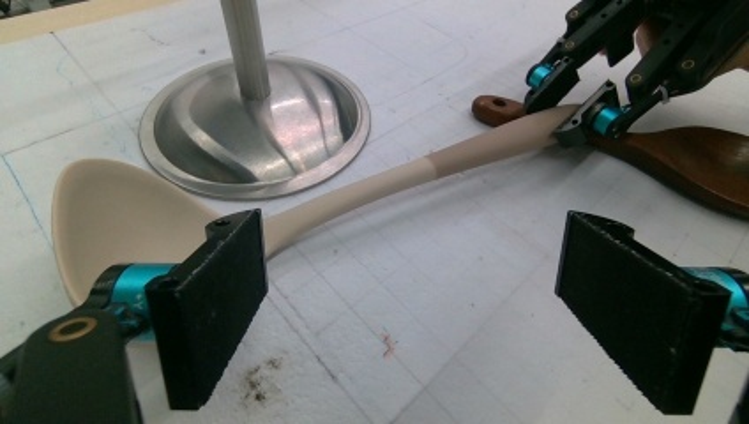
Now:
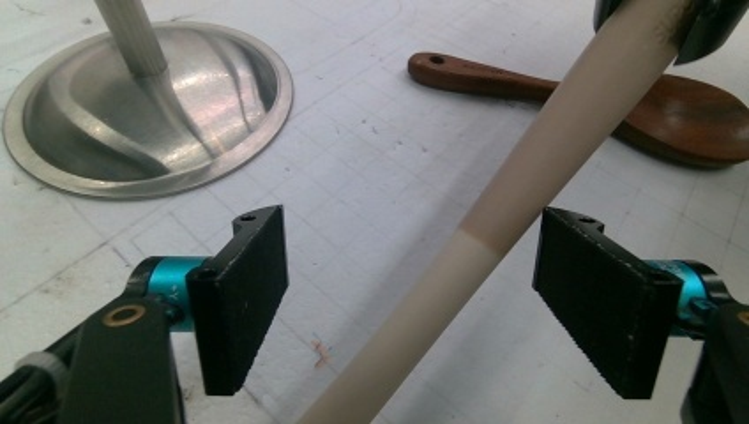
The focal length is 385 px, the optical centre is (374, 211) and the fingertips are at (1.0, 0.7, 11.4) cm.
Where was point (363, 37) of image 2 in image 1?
[432, 78]
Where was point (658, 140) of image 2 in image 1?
[708, 190]
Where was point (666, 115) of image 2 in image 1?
[719, 169]
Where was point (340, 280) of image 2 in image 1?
[406, 285]
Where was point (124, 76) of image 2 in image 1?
[236, 99]
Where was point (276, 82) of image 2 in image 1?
[357, 111]
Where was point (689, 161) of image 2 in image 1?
[741, 213]
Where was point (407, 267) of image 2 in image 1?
[466, 281]
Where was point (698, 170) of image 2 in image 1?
out of view
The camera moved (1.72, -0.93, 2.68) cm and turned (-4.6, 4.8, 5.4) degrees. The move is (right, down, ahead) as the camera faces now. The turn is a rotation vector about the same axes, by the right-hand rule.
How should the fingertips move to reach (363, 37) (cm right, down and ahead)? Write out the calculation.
In image 1: (432, 78)
Lens distortion: small
With the camera's turn undone = (432, 78) rotated by (4.6, -4.8, -5.4) degrees = (386, 40)
Shift in x = 386 − 363 = 23 px
Pixels from centre = 386 − 374 = 12 px
Depth = (focal length × move right − pixels from centre × move ahead) / shift = (385 × 1.72 − 12 × 2.68) / 23 = (662.2 − 32.16) / 23 = 630.04 / 23 = 27.4 cm
Right of the camera = (x − centre x) × depth / focal length = (363 − 374) × 27.4 / 385 = -0.8 cm
Down from the camera = (y − centre y) × depth / focal length = (37 − 211) × 27.4 / 385 = -12.4 cm
From the fingertips = (right, down, depth) − fingertips = (-0.8, -12.4, 27.4) − (1.0, 0.7, 11.4) = (-1.8, -13.1, 16.0) cm
Between the fingers? no
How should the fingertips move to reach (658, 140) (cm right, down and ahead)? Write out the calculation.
In image 1: (708, 190)
Lens distortion: small
With the camera's turn undone = (708, 190) rotated by (4.6, -4.8, -5.4) degrees = (654, 133)
Shift in y = 133 − 140 = -7 px, too small to triangulate
Depth by eye ≈ 21.7 cm
Right of the camera ≈ 16.2 cm
Down from the camera ≈ -4.1 cm
From the fingertips = (right, down, depth) − fingertips = (16.2, -4.1, 21.7) − (1.0, 0.7, 11.4) = (15.2, -4.8, 10.3) cm
Between the fingers? no
